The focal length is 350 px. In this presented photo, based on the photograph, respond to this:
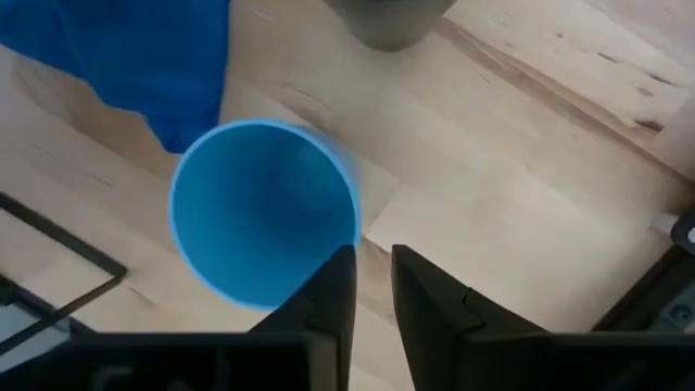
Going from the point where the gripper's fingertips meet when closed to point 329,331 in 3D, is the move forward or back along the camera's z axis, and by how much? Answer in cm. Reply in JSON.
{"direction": "back", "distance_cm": 5.2}

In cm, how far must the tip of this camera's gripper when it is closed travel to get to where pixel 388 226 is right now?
13.0

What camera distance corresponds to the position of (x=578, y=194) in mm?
218

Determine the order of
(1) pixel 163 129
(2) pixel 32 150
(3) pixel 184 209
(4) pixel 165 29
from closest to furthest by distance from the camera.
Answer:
(3) pixel 184 209, (4) pixel 165 29, (1) pixel 163 129, (2) pixel 32 150

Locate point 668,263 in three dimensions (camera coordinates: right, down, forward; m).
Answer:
(0.200, 0.041, 0.215)

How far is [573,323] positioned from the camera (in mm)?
237

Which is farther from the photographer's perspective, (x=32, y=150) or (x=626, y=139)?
(x=32, y=150)

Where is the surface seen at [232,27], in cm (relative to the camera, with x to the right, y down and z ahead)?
(-7.1, -10.7, 22.1)

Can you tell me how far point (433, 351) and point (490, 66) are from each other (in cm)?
18.8

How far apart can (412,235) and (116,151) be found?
0.712ft

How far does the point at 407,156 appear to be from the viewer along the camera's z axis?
0.23m

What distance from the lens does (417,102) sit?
21.8cm

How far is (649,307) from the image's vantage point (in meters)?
0.21

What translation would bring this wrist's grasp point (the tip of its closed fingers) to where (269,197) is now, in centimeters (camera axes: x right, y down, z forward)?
(-5.7, -1.9, 10.5)

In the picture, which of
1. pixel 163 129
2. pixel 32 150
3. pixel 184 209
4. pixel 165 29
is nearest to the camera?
pixel 184 209

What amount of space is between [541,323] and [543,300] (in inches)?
0.69

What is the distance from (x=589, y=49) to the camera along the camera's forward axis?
0.655ft

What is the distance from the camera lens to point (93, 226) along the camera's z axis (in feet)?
0.87

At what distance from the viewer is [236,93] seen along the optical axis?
230 mm

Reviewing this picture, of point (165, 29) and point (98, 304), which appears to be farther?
point (98, 304)

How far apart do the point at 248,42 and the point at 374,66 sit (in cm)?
8.2

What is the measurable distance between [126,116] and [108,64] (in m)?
0.04

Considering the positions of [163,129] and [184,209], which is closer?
[184,209]

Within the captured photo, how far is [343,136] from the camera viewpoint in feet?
0.75

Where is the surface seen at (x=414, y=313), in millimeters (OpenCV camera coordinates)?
(16, 27, 83)

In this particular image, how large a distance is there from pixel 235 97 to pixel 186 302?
161mm

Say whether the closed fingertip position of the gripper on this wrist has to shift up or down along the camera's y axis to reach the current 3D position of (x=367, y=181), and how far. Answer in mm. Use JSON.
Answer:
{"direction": "up", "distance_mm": 29}
